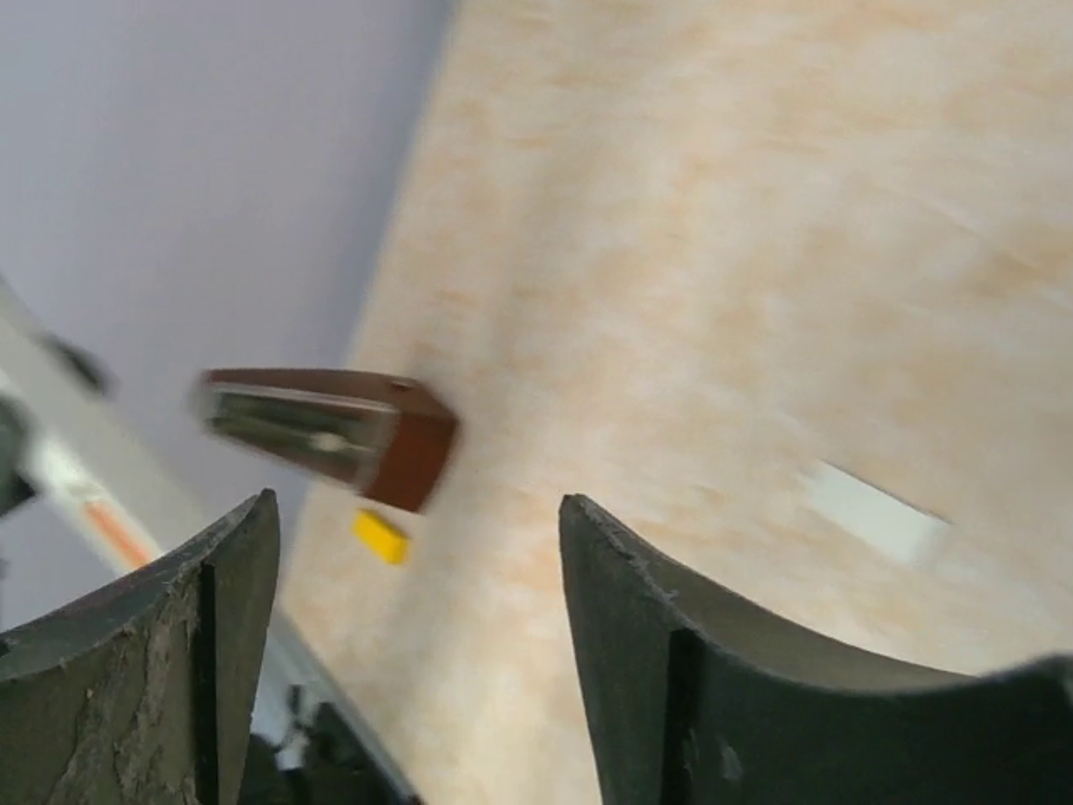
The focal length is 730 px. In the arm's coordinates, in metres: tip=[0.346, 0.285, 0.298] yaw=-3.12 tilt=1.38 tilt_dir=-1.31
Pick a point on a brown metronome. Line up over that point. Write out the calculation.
Brown metronome: pixel (356, 426)
Going straight down, the gripper lands at: (935, 611)
Gap right in the picture ~ -0.336 m
Gap up in the picture ~ 0.167 m
Picture right, in the arm's axes = (cos(yaw), sin(yaw)) = (cos(-3.12), sin(-3.12)) = (-1.000, -0.022)
Picture up, in the arm's axes = (-sin(yaw), cos(yaw)) = (0.022, -1.000)
Move = gap right * picture right + gap up * picture up = -0.336 * (-1.000, -0.022) + 0.167 * (0.022, -1.000) = (0.340, -0.160) m
New position = tip + move = (0.346, 0.285) + (0.340, -0.160) = (0.686, 0.125) m
Distance to move = sqrt(0.340**2 + (-0.160)**2) = 0.376 m
Already lined up (within 0.02 m)? 0.376 >= 0.02, so no
